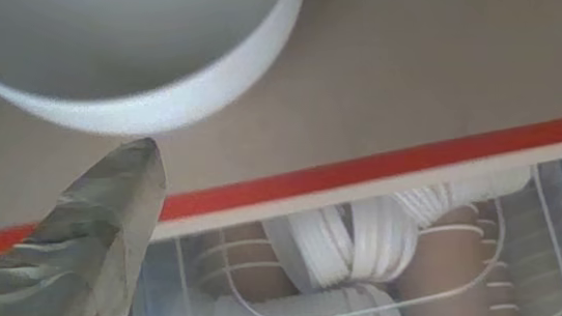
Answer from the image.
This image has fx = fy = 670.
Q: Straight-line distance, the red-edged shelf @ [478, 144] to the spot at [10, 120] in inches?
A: 6.6 in.
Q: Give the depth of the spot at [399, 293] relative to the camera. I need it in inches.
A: 17.0 in.
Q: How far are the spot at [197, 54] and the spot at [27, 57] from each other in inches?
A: 2.1 in.
